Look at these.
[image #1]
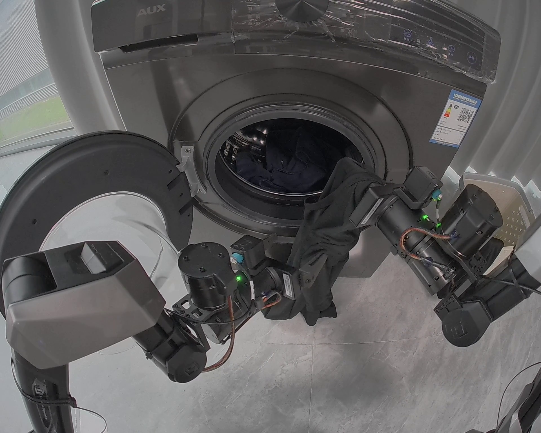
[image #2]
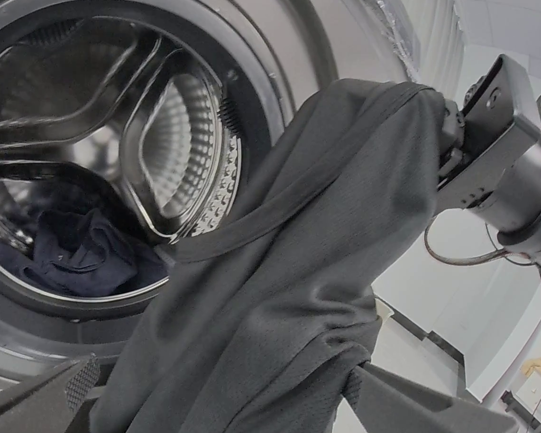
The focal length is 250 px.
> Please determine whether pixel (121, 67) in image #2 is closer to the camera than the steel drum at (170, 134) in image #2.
Yes.
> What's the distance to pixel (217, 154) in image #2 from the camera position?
52.0 cm.
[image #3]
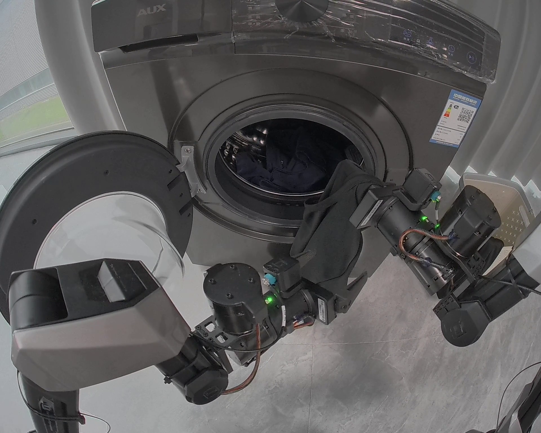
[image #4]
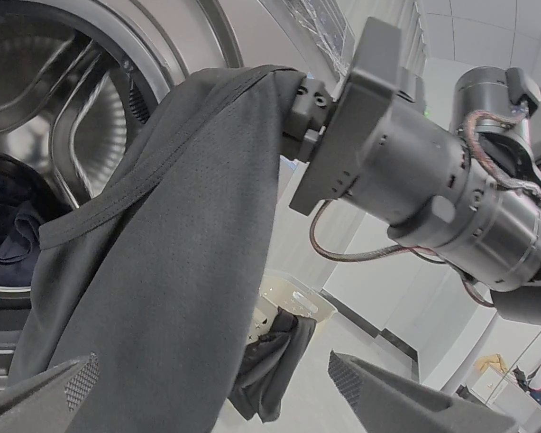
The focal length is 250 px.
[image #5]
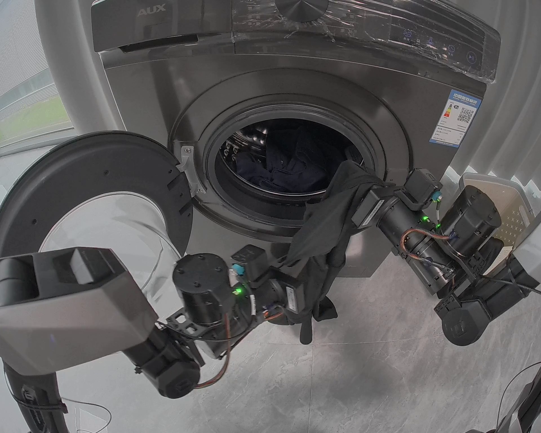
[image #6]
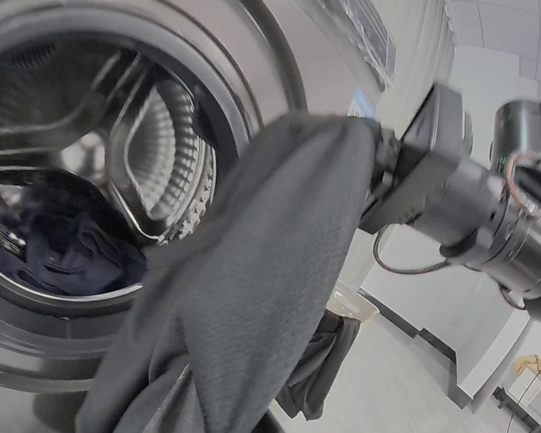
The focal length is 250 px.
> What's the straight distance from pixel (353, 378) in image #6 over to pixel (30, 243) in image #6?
123.6 cm.
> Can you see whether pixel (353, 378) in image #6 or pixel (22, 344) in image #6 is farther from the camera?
Pixel (353, 378) in image #6.
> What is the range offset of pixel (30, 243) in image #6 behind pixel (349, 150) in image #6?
16.8 cm.
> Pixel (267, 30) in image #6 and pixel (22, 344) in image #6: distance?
38.3 cm.
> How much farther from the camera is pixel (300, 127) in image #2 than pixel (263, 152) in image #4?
3.3 cm.
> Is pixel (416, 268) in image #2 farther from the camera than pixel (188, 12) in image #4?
Yes.
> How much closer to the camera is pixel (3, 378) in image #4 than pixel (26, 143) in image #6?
14.3 cm.
